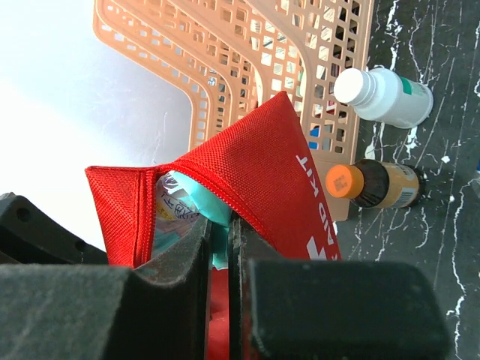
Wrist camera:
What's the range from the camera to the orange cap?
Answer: 24.4 centimetres
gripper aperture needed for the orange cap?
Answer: 3.2 centimetres
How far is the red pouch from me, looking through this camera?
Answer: 13.4 centimetres
